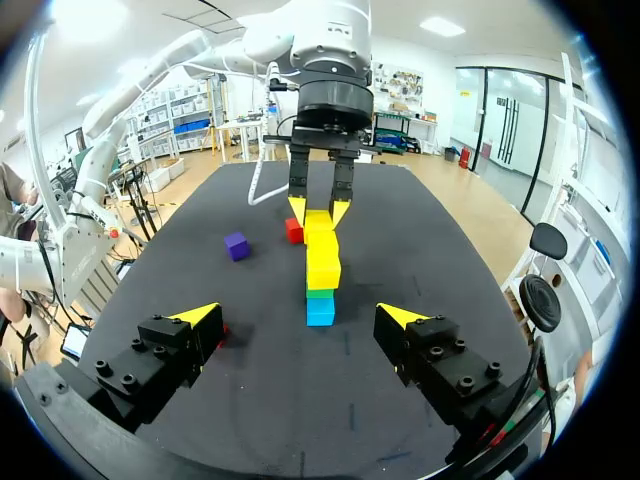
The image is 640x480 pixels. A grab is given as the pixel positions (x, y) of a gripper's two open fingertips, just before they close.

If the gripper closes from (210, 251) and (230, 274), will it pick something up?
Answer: No

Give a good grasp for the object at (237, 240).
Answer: [[222, 256], [251, 243]]

